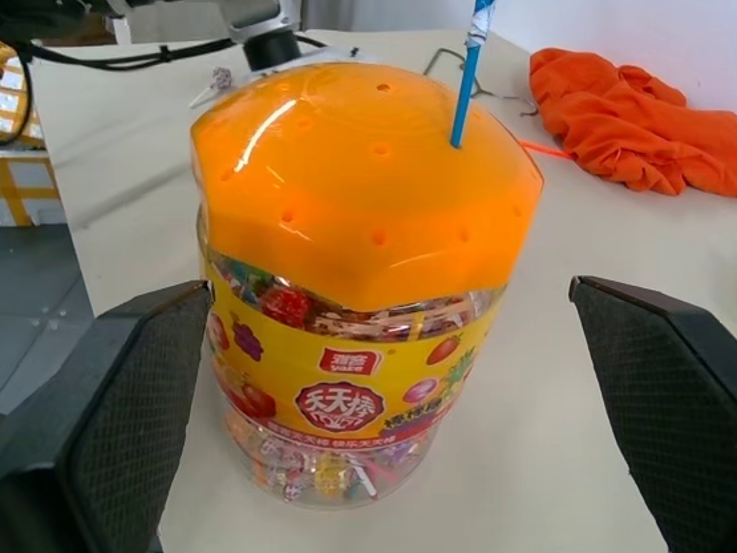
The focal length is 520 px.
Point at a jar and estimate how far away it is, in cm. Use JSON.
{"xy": [355, 301], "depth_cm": 16.7}
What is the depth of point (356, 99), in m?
0.194
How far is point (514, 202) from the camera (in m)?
0.184
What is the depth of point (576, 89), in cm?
65.6
